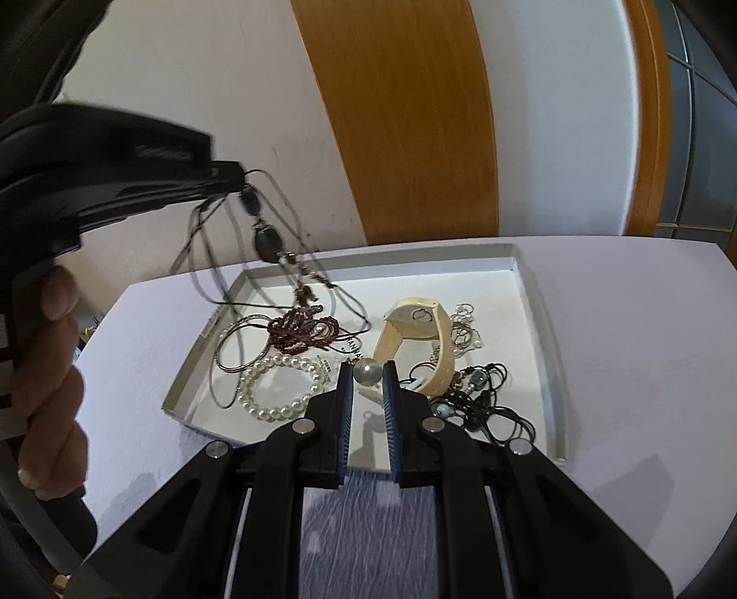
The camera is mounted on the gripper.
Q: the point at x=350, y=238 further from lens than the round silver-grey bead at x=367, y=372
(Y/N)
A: Y
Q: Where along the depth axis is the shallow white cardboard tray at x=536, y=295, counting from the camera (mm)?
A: 197 mm
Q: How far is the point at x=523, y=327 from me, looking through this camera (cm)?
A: 21.2 cm
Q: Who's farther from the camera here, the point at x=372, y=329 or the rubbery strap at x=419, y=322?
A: the point at x=372, y=329
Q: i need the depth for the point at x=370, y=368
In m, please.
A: 0.129 m
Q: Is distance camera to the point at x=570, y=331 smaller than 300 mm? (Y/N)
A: Y
